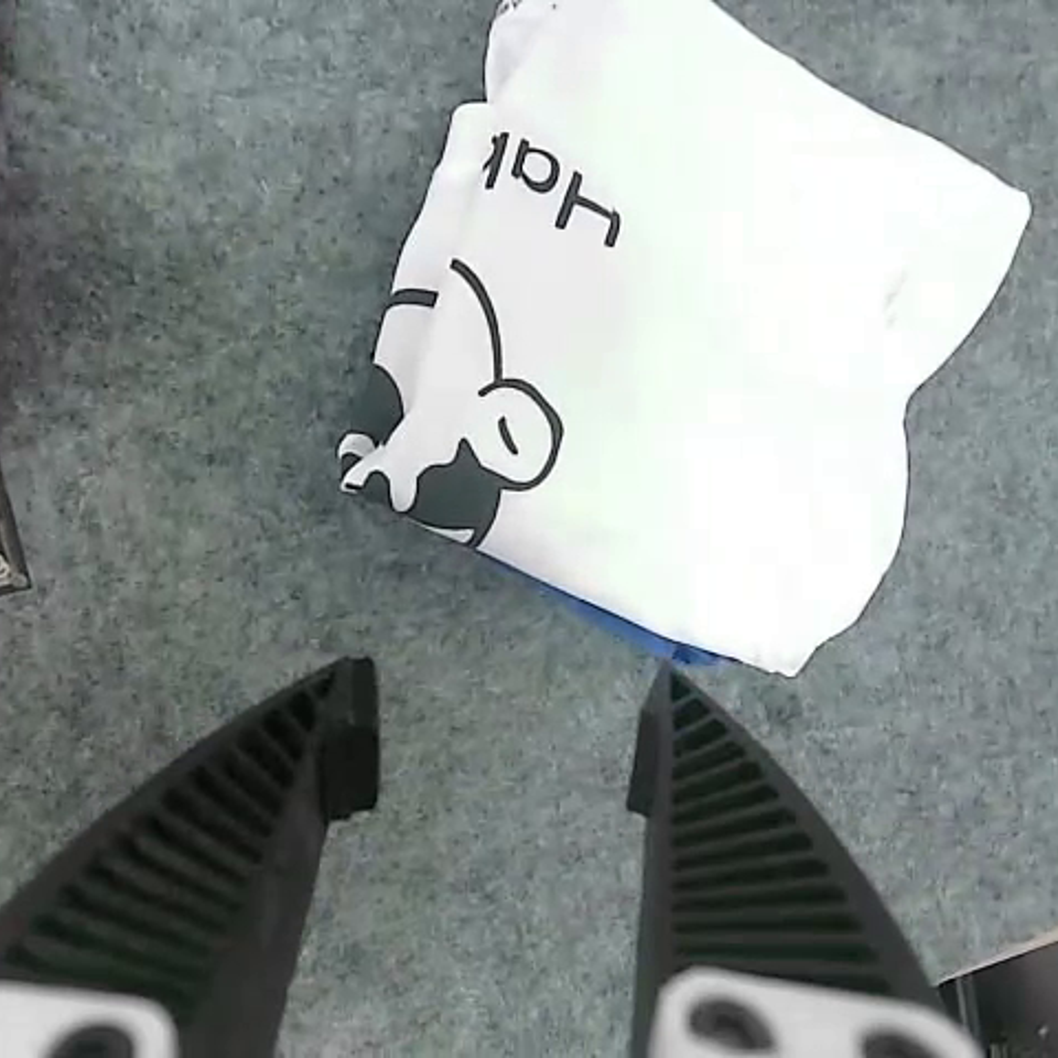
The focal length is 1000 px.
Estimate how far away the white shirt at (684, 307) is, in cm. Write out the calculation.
Physical span ≈ 15.6 cm
Edges: (568, 601), (785, 55)
Span in the image = √((785 - 568)² + (601 - 55)²) = 588 px
Depth = focal length × physical span / span in the image = 1000 × 15.6 / 588 = 26.5 cm
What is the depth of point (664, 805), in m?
0.104
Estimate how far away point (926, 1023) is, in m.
0.073
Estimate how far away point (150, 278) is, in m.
0.271
